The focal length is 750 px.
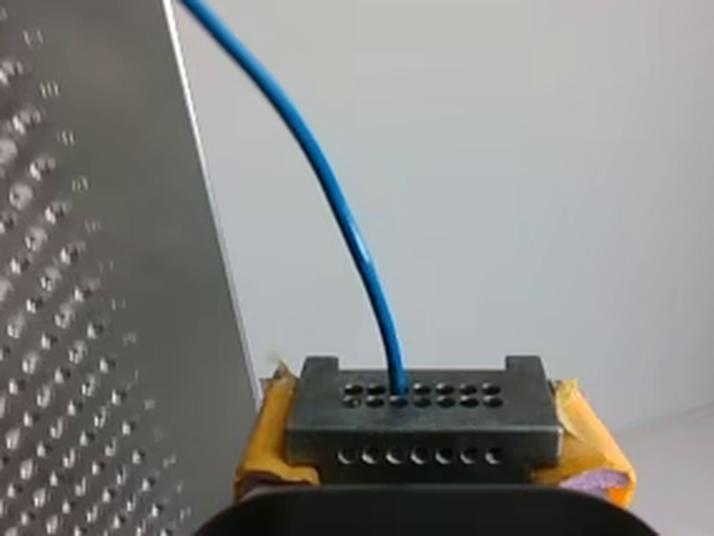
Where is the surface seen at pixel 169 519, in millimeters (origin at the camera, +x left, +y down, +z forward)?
(103, 139, 421)

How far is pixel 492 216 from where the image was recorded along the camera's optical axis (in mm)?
1176

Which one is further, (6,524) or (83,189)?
(6,524)

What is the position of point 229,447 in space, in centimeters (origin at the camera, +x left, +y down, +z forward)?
(6.9, 9.7, 40.9)

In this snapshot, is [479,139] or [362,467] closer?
[362,467]

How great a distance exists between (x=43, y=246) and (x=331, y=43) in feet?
2.306

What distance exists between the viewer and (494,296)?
1251 millimetres

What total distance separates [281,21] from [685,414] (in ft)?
3.847

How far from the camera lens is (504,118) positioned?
1.104 m

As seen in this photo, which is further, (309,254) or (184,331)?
(309,254)

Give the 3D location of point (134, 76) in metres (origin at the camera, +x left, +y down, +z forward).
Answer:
(0.088, -0.076, 0.311)

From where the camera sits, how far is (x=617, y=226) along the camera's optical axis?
126.6 cm

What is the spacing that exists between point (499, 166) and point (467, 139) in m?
0.077

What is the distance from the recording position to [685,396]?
1.532 metres

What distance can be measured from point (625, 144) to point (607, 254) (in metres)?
0.199

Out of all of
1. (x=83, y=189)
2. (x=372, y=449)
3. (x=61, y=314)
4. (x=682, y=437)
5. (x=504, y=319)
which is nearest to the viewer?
(x=372, y=449)

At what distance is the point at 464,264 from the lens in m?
1.202

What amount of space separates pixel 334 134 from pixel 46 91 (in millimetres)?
735

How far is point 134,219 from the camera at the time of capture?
1.107 feet

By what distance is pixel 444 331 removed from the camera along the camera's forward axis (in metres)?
1.253

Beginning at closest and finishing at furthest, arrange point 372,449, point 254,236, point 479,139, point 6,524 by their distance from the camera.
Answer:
point 372,449 < point 6,524 < point 254,236 < point 479,139

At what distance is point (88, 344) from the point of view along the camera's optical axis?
35.8 cm

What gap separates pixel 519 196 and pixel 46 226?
3.065 feet
